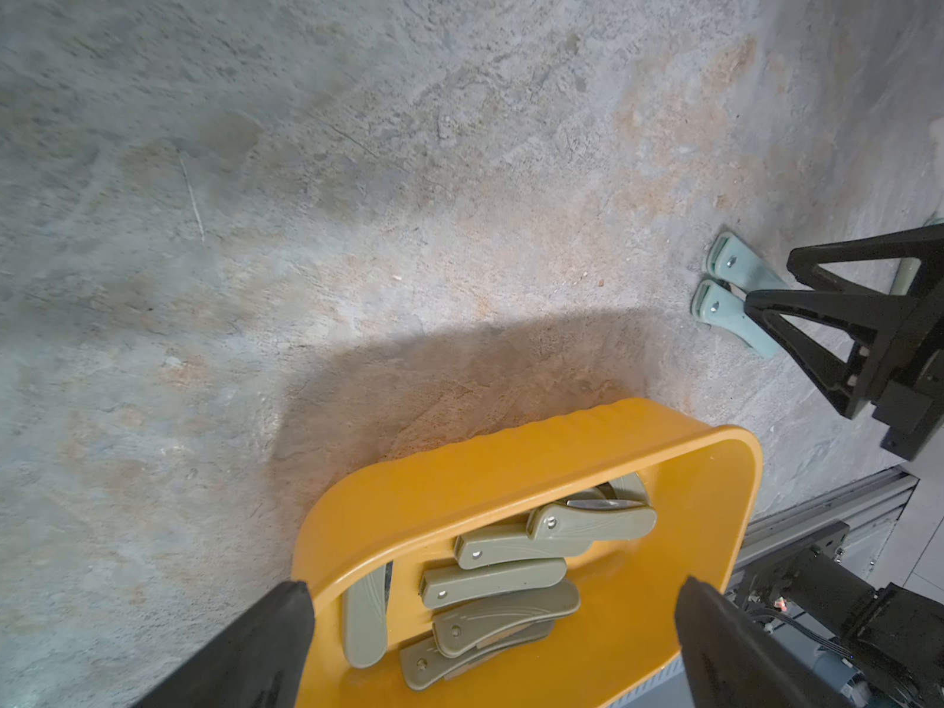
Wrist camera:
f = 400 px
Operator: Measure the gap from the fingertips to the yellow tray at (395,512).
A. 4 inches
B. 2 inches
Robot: B. 2 inches
